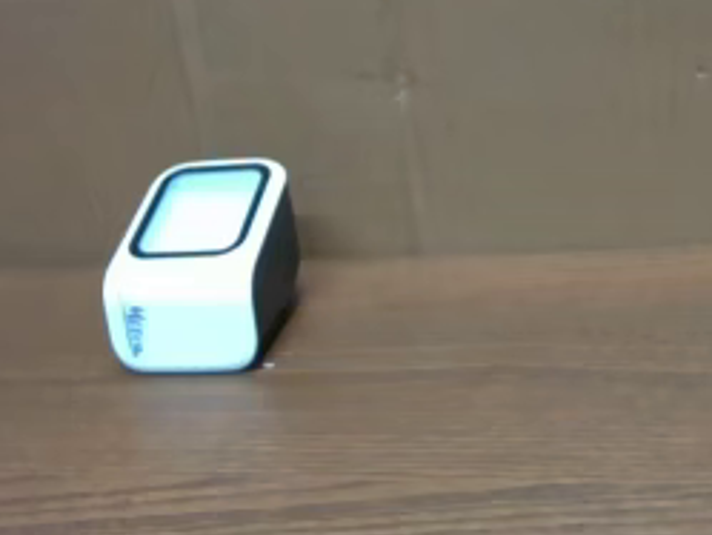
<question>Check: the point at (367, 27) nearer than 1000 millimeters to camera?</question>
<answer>Yes.</answer>
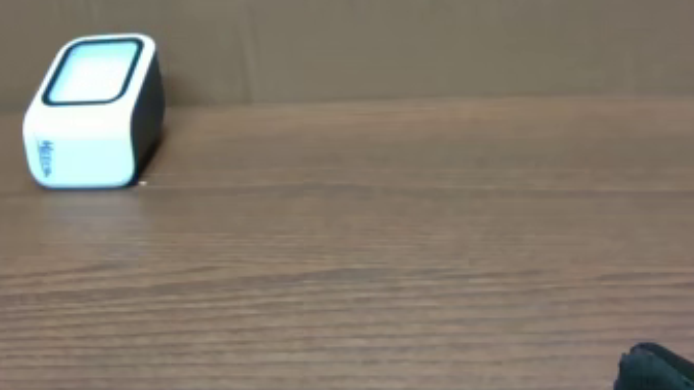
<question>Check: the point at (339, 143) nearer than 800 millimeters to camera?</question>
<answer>Yes.</answer>
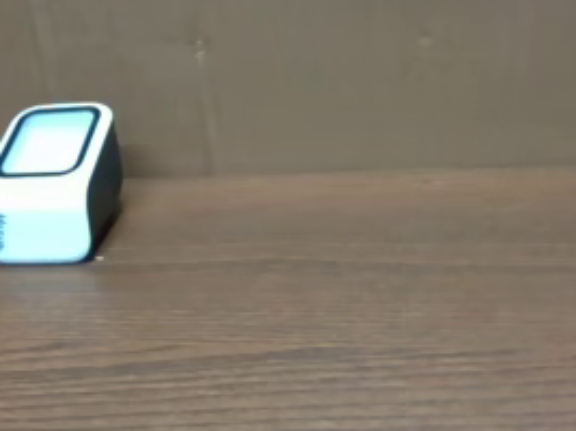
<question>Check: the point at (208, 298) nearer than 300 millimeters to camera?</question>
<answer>No.</answer>
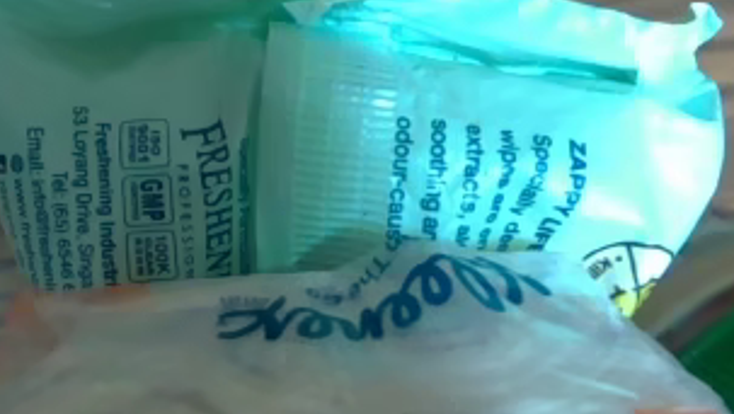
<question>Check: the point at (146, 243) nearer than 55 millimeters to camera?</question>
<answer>No.</answer>
